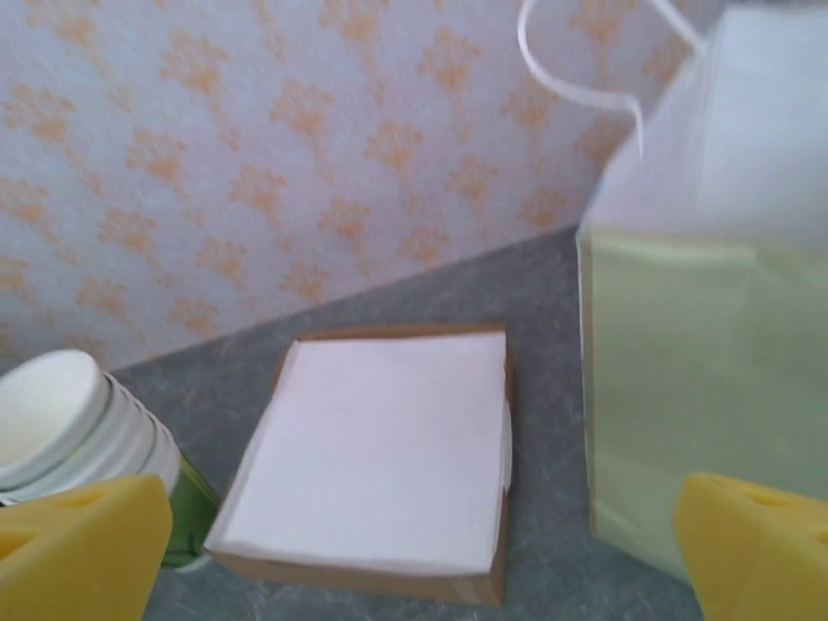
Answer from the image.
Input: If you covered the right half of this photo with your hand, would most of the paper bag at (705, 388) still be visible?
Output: no
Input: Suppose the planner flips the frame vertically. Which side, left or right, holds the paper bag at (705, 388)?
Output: right
